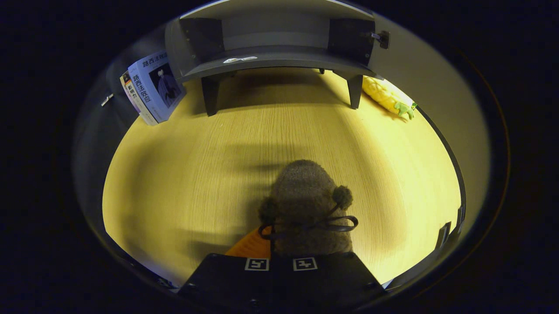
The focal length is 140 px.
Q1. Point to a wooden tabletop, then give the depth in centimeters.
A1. (x=196, y=174), 19 centimeters

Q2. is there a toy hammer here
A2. No.

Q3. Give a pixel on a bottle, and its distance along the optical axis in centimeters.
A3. No bottle in view.

